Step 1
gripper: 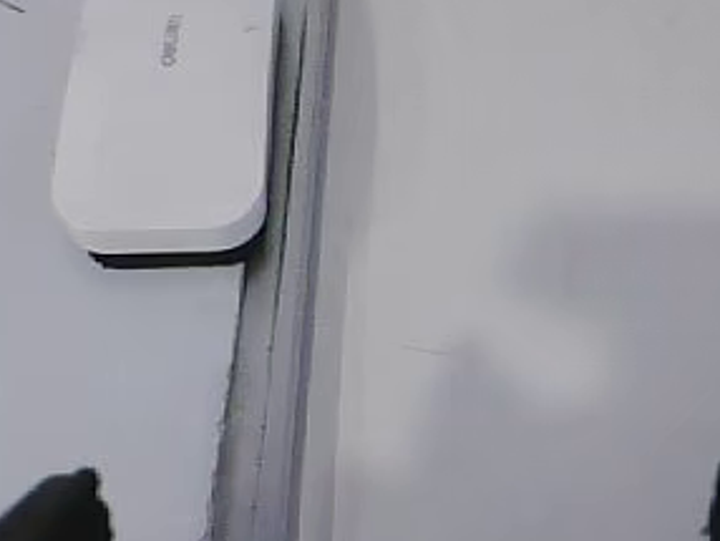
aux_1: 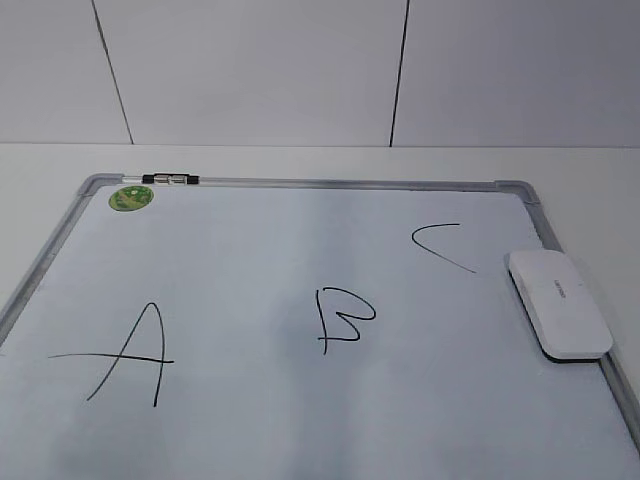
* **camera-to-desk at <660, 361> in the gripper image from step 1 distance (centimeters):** 35.6
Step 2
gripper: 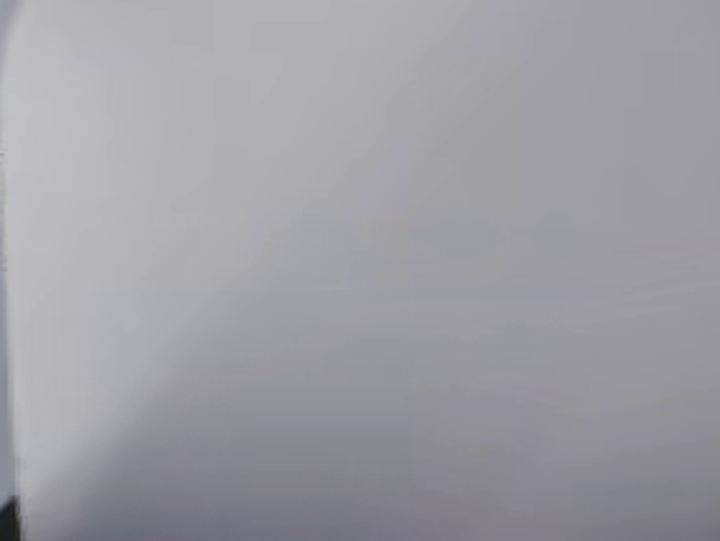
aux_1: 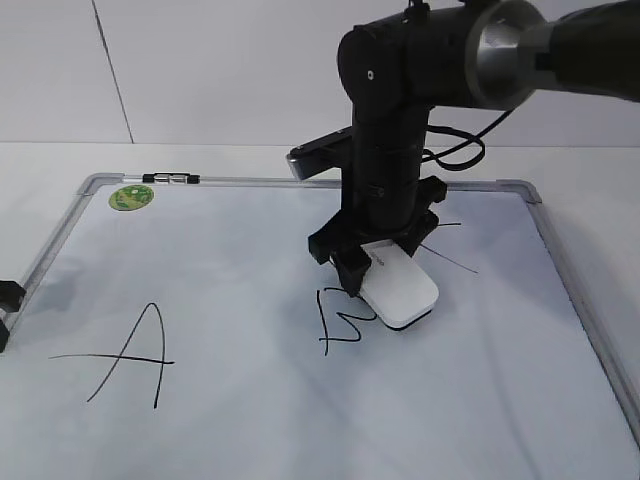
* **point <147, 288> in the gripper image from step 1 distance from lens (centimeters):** 37.1
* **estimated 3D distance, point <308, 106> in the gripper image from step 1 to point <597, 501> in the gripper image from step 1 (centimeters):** 16.2
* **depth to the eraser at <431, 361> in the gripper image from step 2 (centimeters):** 8.7
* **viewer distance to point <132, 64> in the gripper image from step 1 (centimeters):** 38.1
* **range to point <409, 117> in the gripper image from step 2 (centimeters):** 8.4
